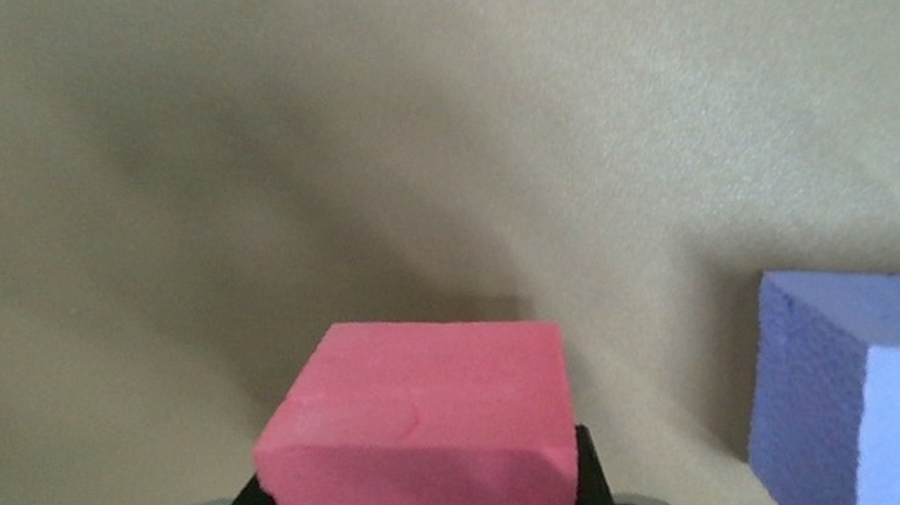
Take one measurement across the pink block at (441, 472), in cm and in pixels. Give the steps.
Real size ≈ 5.8 cm
Endpoints: (258, 472), (575, 472)
Size in pixels = 575 - 258 = 317 px
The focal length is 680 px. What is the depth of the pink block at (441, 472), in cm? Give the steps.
Distance from the camera = focal length · real size / size in pixels = 680 · 5.8 / 317 = 12.4 cm
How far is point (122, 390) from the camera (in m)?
0.207
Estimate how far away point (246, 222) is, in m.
0.195
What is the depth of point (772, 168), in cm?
18.5
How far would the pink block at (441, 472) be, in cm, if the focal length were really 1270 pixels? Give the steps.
Distance from the camera = focal length · real size / size in pixels = 1270 · 5.8 / 317 = 23.2 cm
